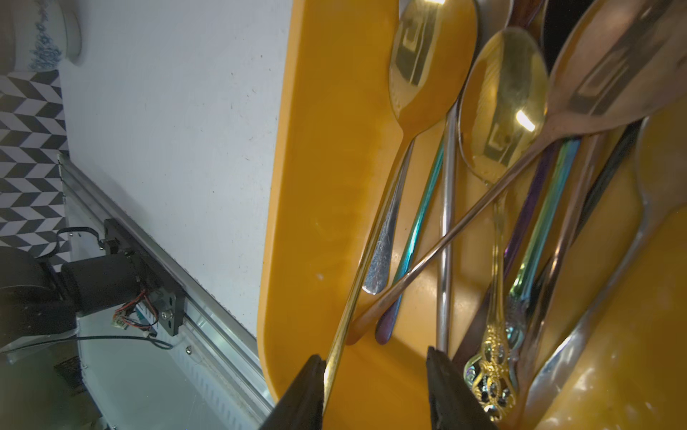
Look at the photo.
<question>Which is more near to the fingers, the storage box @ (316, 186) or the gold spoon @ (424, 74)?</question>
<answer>The answer is the storage box.</answer>
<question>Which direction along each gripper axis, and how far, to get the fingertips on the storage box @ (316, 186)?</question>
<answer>It's 0.024 m to the left, 0.049 m up and 0.054 m forward in the gripper's frame.</answer>
